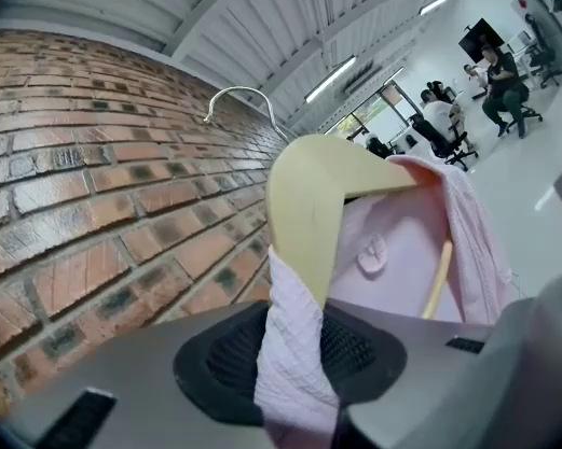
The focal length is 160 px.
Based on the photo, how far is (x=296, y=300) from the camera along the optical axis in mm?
91

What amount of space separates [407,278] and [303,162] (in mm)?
142

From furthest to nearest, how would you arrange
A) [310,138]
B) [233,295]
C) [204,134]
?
[204,134] → [233,295] → [310,138]

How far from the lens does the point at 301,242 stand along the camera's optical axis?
9.9cm

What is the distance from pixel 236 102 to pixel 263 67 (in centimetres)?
114.4

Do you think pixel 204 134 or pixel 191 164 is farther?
pixel 204 134

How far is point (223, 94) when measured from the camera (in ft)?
3.753

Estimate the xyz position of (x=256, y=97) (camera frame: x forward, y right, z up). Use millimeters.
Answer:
(2118, -408, 1985)

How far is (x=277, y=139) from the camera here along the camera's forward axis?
148.3 cm

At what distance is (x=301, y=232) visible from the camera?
3.92 inches

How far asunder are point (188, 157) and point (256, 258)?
0.324m

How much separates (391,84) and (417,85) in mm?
1085

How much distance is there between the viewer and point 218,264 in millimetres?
284

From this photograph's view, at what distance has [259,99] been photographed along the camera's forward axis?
2.114 meters

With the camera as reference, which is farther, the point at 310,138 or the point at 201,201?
the point at 201,201

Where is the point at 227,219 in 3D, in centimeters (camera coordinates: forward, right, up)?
(36.9, -12.5, 1.2)

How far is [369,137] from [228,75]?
4729mm

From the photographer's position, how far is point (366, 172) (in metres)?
0.113

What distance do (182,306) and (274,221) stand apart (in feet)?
0.668

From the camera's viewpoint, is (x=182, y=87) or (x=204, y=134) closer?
(x=204, y=134)

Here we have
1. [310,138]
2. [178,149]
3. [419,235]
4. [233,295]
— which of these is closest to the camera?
[310,138]

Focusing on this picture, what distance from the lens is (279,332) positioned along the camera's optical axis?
0.297 feet

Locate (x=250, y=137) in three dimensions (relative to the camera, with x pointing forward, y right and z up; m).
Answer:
(0.892, -0.185, 0.522)
